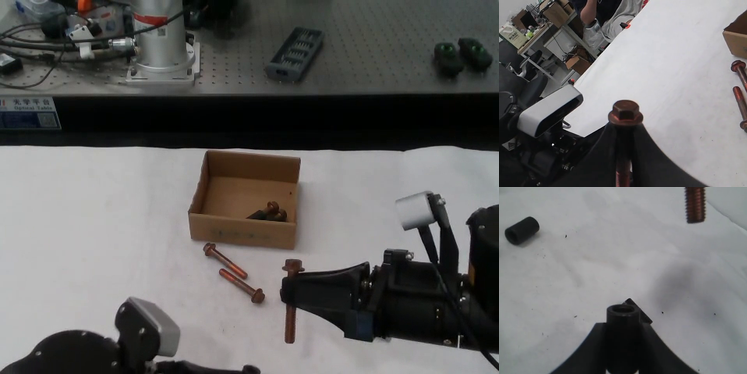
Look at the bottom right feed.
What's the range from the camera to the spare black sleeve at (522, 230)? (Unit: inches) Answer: 8.5
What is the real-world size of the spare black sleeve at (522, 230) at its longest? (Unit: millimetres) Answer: 37
